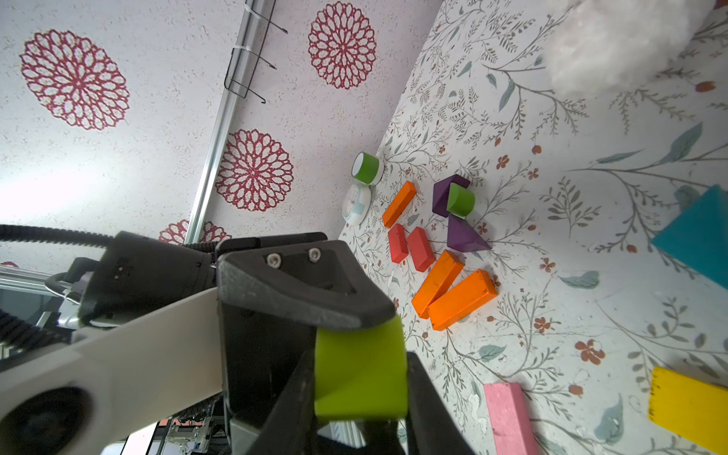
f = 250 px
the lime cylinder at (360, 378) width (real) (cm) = 3
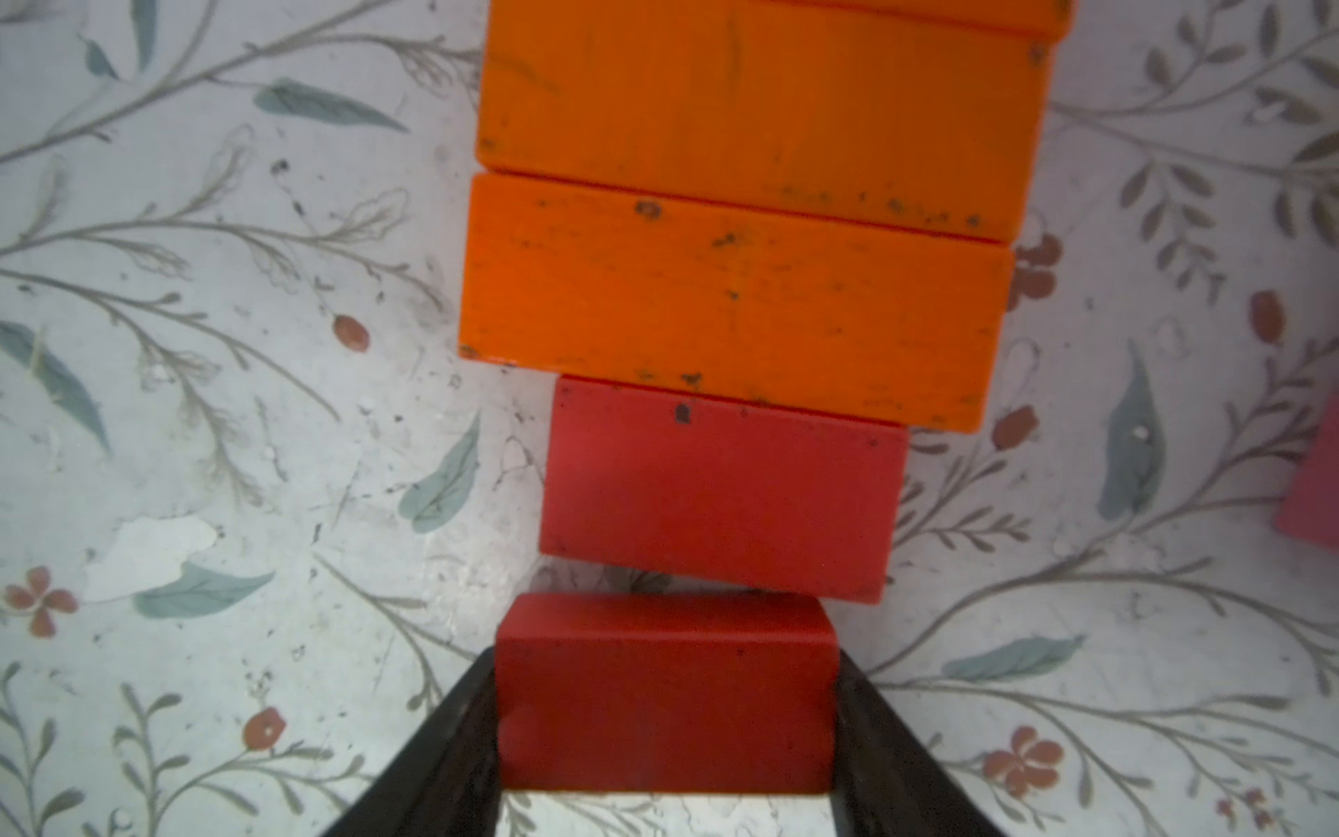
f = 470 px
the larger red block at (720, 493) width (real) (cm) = 3
